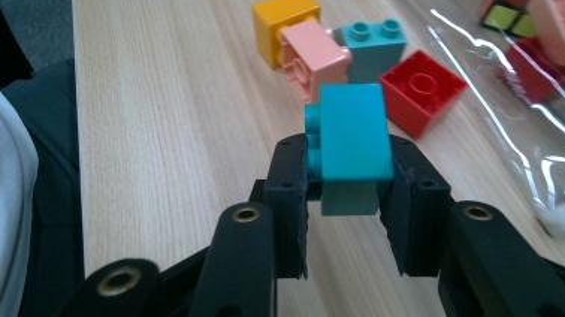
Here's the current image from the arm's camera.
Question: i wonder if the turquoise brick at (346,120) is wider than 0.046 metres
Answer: no

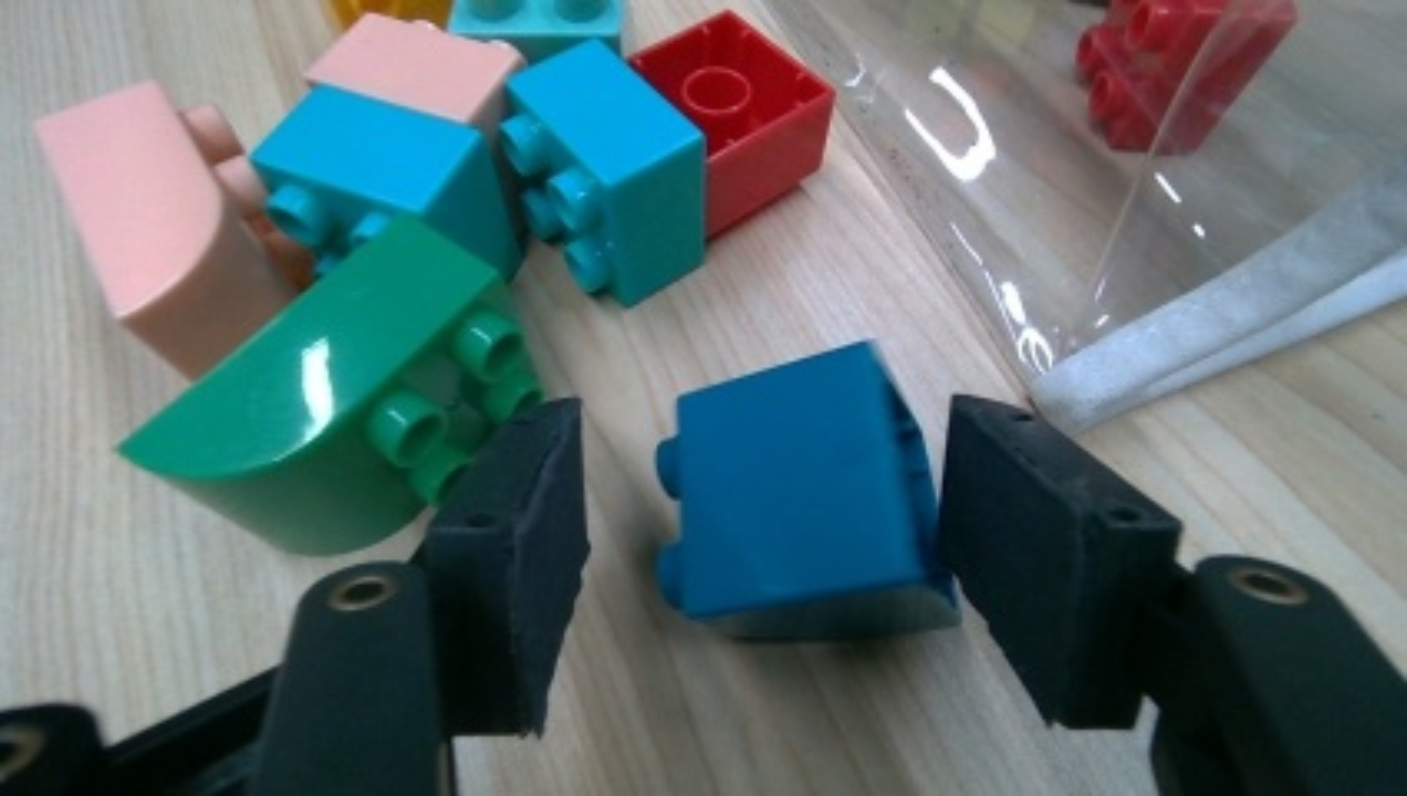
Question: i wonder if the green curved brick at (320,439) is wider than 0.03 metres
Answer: yes

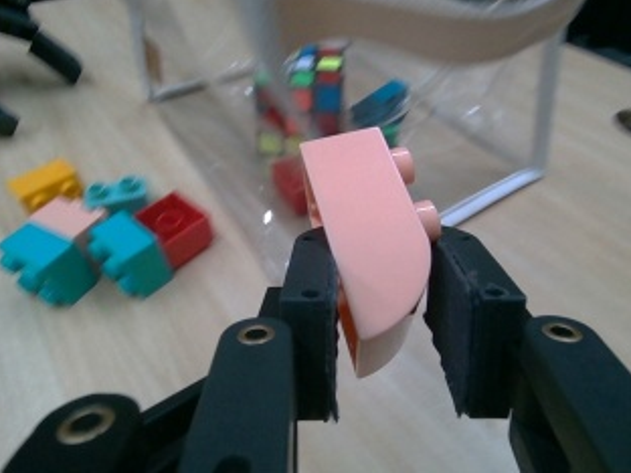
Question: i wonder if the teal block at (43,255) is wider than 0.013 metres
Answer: yes

